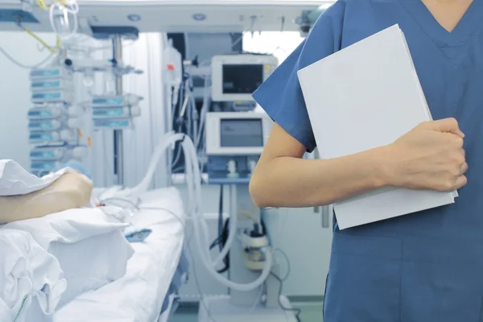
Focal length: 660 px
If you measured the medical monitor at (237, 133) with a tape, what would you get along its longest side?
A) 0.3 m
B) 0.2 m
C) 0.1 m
A)
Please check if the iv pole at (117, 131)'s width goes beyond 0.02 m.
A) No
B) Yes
B)
